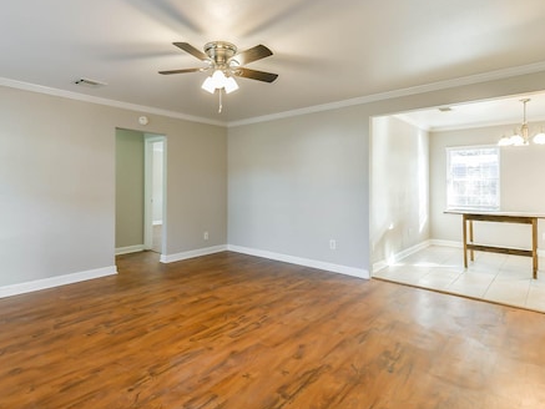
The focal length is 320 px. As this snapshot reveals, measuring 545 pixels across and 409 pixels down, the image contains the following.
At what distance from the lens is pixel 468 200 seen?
7173mm

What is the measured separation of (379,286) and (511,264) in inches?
108

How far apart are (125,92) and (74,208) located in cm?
169

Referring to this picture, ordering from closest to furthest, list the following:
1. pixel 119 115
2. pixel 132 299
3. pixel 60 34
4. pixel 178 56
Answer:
1. pixel 60 34
2. pixel 178 56
3. pixel 132 299
4. pixel 119 115

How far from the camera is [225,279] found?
4.32m

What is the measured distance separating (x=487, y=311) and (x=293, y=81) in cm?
317

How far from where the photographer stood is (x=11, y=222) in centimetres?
333

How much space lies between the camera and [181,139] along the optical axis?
523 centimetres

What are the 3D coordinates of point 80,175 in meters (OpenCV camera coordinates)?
(-2.61, -0.40, 3.94)

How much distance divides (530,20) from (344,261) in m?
3.26

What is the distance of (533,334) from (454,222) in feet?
14.7

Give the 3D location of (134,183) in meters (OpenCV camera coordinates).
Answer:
(-2.80, -0.42, 5.99)

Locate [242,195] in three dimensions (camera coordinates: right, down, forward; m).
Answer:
(-0.61, -0.19, 5.97)

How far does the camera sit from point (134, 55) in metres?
2.70

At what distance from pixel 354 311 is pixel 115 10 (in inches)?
134

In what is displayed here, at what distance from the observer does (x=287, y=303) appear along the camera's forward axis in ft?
11.7

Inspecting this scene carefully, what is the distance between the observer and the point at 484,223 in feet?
22.9

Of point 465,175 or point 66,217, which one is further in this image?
point 465,175

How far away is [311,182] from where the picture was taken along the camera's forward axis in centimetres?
512

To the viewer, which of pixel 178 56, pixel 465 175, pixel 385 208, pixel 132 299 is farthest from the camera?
pixel 465 175

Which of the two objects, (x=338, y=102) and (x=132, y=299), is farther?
(x=338, y=102)

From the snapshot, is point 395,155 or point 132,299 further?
point 395,155

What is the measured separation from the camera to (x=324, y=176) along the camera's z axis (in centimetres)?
498
